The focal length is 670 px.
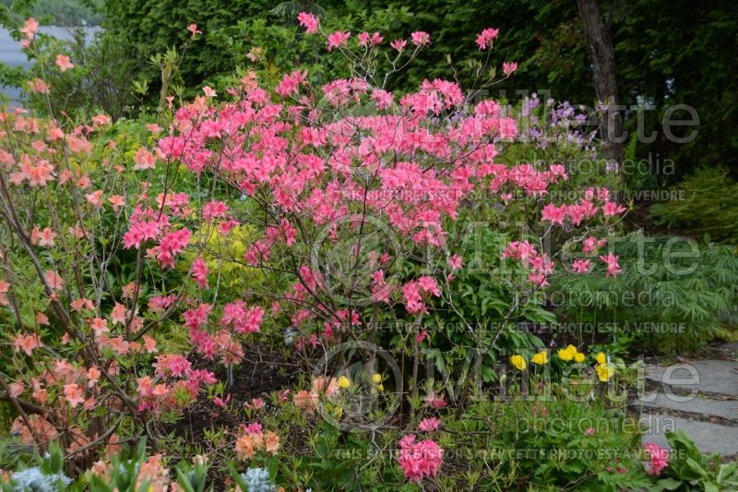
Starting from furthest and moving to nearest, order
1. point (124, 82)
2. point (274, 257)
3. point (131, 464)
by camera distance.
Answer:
point (124, 82) → point (274, 257) → point (131, 464)

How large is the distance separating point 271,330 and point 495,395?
47.6 inches

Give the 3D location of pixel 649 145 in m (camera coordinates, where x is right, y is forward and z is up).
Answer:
(3.19, 7.66, 1.14)

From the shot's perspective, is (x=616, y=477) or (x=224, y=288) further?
(x=224, y=288)

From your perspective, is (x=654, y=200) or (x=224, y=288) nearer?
(x=224, y=288)

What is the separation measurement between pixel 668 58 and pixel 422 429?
593 centimetres

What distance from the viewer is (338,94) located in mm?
3111

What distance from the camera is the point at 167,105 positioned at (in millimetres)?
3135

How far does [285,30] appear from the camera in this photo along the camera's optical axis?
24.5 ft

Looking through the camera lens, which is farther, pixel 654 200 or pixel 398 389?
pixel 654 200

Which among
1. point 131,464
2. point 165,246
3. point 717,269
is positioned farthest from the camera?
point 717,269

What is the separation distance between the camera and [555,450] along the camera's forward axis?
102 inches

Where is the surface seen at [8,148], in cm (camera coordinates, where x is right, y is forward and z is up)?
(-134, 251, 36)

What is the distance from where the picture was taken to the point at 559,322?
460 cm

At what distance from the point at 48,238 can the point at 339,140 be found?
1247 mm

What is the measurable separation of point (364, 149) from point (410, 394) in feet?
4.55

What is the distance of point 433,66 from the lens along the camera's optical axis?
30.1 feet

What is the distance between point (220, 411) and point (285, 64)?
5.35 m

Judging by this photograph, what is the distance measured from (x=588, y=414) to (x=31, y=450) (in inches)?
88.1

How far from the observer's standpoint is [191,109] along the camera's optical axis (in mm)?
2553

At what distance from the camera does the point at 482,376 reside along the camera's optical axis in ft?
11.7

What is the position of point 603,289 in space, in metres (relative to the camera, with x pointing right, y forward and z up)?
(1.58, 4.55, -0.29)

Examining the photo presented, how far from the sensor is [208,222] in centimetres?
299
